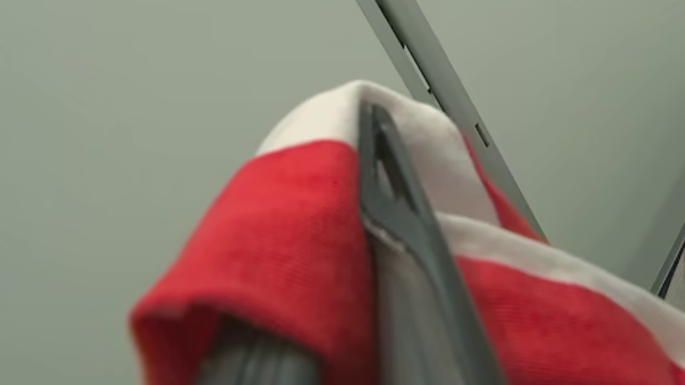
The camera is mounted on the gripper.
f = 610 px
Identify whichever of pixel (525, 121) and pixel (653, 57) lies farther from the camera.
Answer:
pixel (653, 57)
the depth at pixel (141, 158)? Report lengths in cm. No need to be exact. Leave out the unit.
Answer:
52
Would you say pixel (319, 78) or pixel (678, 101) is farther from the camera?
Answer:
pixel (678, 101)
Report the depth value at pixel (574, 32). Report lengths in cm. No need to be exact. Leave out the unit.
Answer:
93
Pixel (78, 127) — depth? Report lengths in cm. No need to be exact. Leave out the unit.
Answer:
49
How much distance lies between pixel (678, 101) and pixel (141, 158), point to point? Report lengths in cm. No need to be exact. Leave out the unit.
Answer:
101
